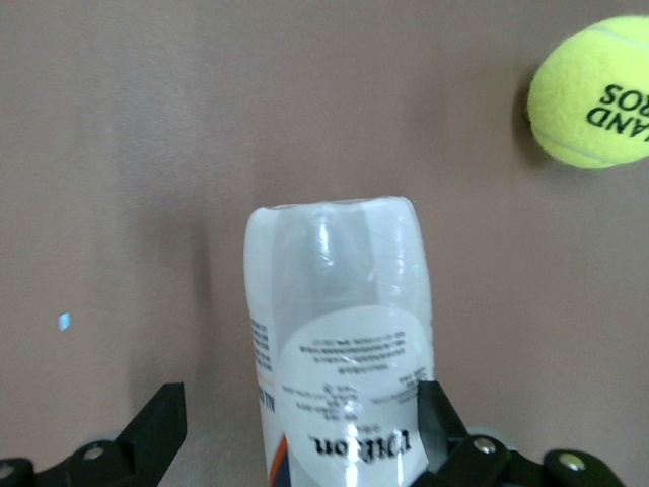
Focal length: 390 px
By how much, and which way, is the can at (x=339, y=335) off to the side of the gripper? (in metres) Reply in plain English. The off-center distance of the can at (x=339, y=335) from the gripper centerline is 0.015 m to the right.
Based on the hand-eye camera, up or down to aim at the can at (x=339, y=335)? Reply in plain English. Aiming the end effector at the can at (x=339, y=335) requires, in the camera image, a move up.
